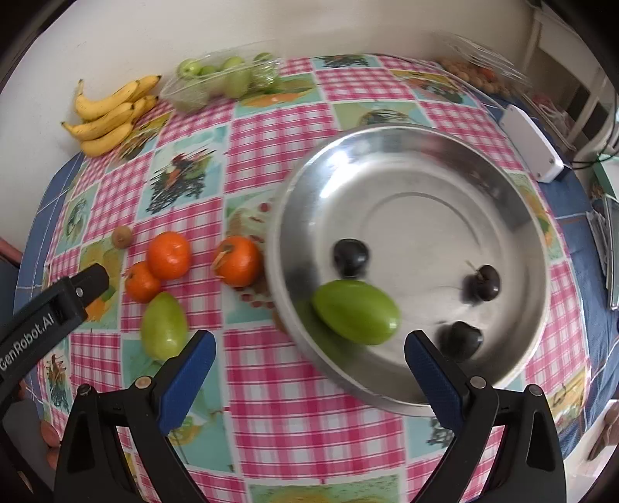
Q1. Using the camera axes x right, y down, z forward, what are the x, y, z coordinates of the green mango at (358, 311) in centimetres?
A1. (2.9, 2.6, 13.3)

